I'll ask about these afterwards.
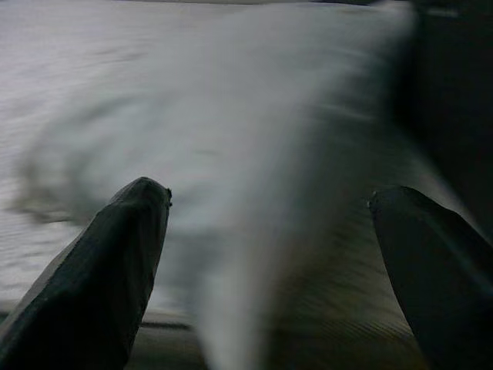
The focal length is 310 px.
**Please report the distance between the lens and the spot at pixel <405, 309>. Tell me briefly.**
Somewhere near 85 mm.

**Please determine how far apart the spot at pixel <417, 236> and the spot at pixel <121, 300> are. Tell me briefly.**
Roughly 70 mm.

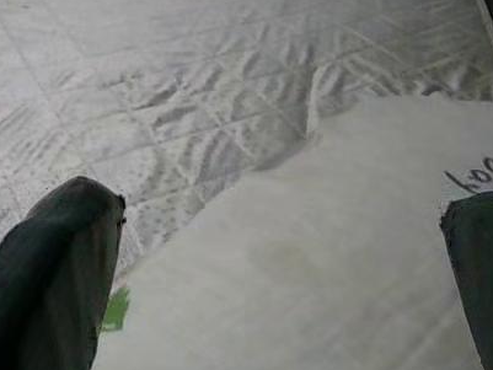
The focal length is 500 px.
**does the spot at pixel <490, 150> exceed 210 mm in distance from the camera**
yes

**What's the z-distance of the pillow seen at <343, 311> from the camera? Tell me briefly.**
289 mm from the camera.

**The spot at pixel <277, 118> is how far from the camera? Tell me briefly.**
Looks like 726 mm.

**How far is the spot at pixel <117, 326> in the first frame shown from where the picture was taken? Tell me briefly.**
68 mm.

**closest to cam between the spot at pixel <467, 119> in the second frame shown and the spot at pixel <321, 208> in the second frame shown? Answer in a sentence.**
That's the spot at pixel <321, 208> in the second frame shown.

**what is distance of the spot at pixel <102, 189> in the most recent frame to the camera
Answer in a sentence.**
That's 93 mm.

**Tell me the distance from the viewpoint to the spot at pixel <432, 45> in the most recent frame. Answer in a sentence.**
The camera is 890 mm from the spot at pixel <432, 45> in the most recent frame.

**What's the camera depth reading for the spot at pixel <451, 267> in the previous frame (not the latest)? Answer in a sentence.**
The spot at pixel <451, 267> in the previous frame (not the latest) sits about 66 mm away.

